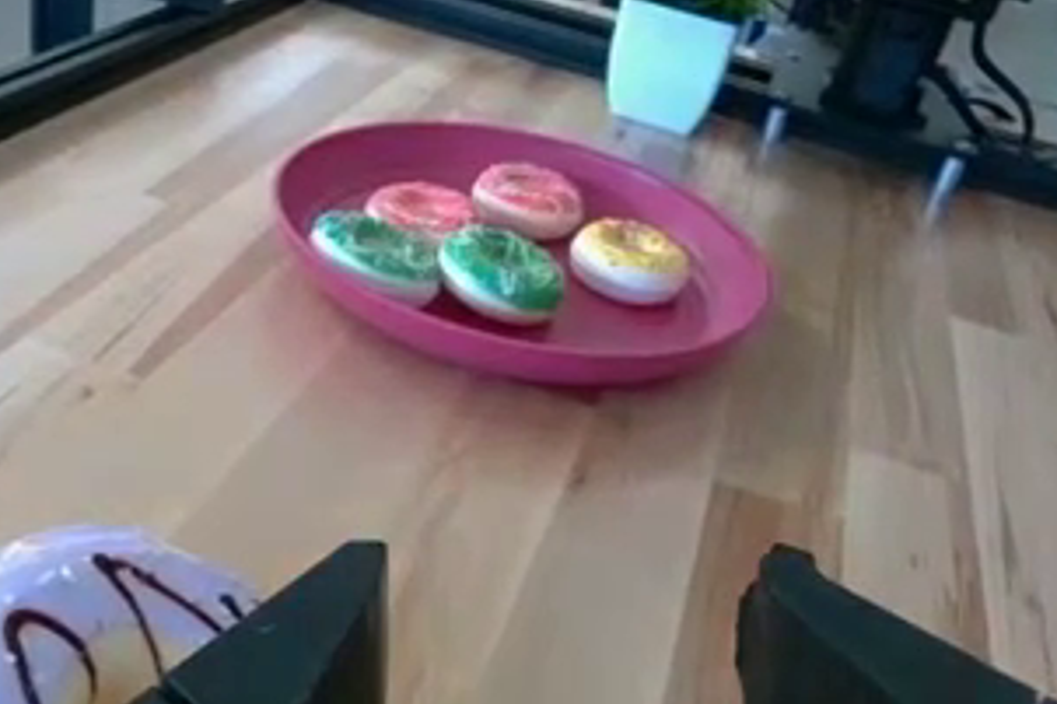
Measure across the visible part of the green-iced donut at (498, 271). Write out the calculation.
True span ~ 4.8 cm
Opposite edges: (443, 245), (559, 303)
Span in pixels = sqrt((559 - 443)**2 + (303 - 245)**2) = 130 px
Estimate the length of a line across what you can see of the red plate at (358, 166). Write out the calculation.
True span ~ 19.4 cm
Opposite edges: (282, 211), (768, 300)
Span in pixels = sqrt((768 - 282)**2 + (300 - 211)**2) = 494 px
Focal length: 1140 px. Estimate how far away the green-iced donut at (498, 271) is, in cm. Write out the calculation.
Depth = focal length * true span / span in pixels = 1140 * 4.8 / 130 = 42.1 cm
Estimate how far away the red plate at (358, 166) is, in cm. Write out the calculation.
Depth = focal length * true span / span in pixels = 1140 * 19.4 / 494 = 44.8 cm
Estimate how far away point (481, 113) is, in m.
0.628
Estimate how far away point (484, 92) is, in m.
0.666
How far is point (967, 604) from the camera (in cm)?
34.3
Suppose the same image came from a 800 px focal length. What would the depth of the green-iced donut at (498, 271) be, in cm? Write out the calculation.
Depth = focal length * true span / span in pixels = 800 * 4.8 / 130 = 29.5 cm
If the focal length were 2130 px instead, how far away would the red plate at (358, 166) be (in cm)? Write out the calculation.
Depth = focal length * true span / span in pixels = 2130 * 19.4 / 494 = 83.6 cm
